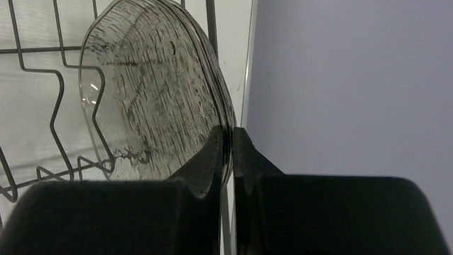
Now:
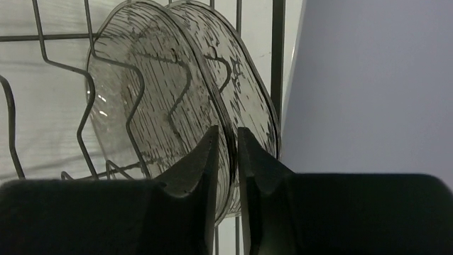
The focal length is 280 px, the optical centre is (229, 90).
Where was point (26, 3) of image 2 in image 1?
[6, 25]
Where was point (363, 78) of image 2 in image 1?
[307, 79]
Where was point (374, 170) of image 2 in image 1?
[323, 159]
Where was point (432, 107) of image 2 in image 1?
[360, 97]
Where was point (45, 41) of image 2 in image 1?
[23, 54]
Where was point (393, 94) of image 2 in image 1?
[330, 90]
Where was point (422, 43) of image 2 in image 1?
[347, 45]
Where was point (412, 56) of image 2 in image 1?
[341, 56]
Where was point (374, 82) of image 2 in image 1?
[315, 82]
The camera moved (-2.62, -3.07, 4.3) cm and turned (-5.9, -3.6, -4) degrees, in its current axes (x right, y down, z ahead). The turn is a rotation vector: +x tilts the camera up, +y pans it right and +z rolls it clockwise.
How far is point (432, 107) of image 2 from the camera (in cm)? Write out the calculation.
Same point in image 1: (360, 97)
Lens distortion: small
With the camera's turn undone = (360, 97) rotated by (5.9, 3.6, 4) degrees = (382, 78)
Disparity in x = 382 - 432 = -50 px
Pixels from centre = 382 - 229 = 153 px
Depth = (focal length * move right - pixels from centre * move ahead) / disparity = (280 * (-2.62) - 153 * 4.3) / (-50) = (-733.6 - 657.9) / (-50) = -1391.5 / (-50) = 27.8 cm
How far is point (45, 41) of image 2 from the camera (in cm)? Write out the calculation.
Same point in image 1: (23, 54)
Lens distortion: small
With the camera's turn undone = (23, 54) rotated by (5.9, 3.6, 4) degrees = (49, 13)
Disparity in y = 13 - 41 = -28 px
Pixels from centre = 13 - 90 = -77 px
Depth = (focal length * move down - pixels from centre * move ahead) / disparity = (280 * (-3.07) - (-77) * 4.3) / (-28) = (-859.6 - (-331.1)) / (-28) = -528.5 / (-28) = 18.9 cm
